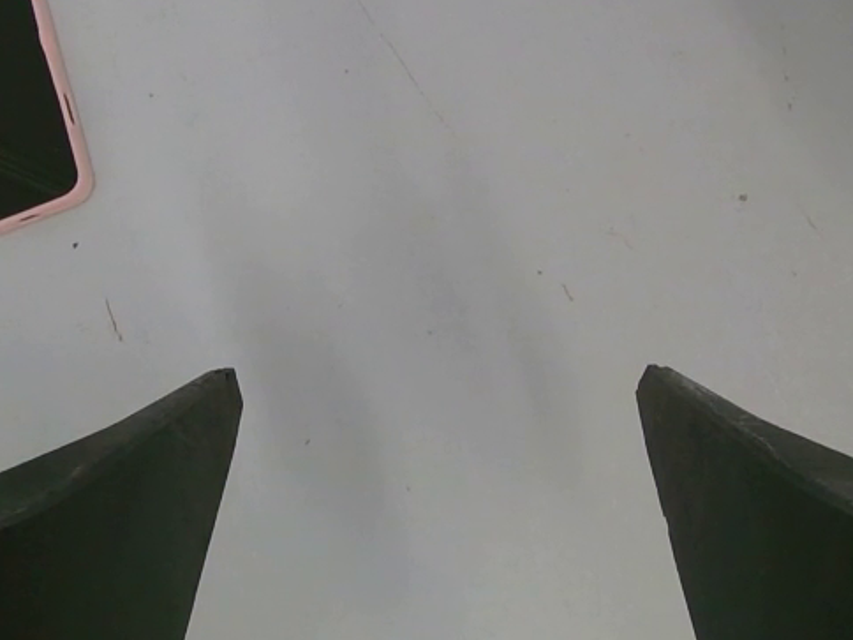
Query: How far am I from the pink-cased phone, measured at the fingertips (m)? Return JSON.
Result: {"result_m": 0.367}
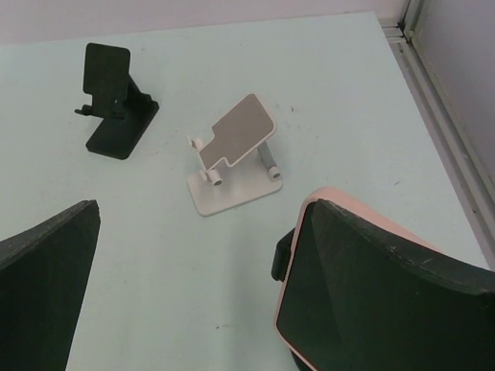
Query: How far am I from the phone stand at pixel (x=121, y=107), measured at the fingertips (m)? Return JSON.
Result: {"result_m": 0.380}
